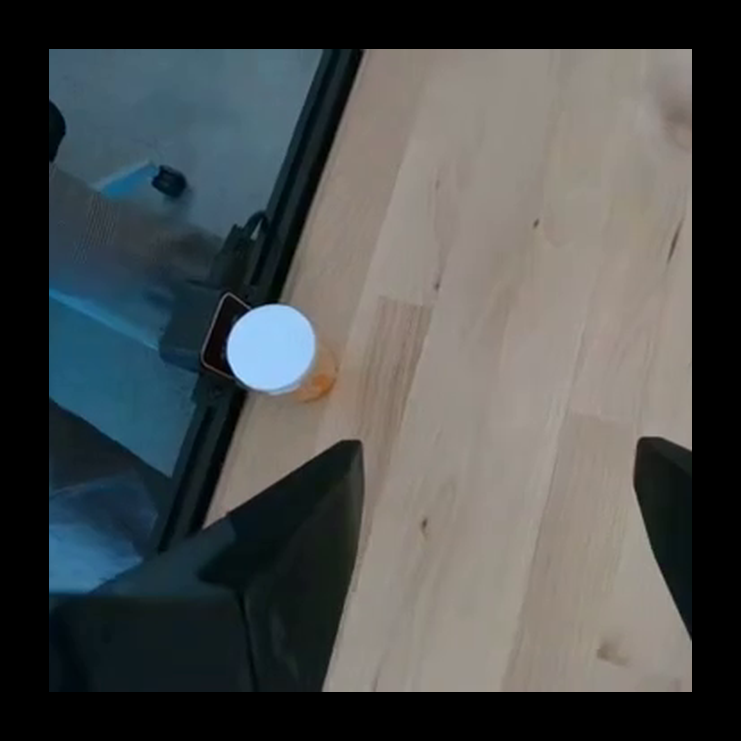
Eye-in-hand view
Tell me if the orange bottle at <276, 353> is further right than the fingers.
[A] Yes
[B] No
[B]
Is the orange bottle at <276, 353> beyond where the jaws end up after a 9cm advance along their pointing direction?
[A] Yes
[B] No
[A]
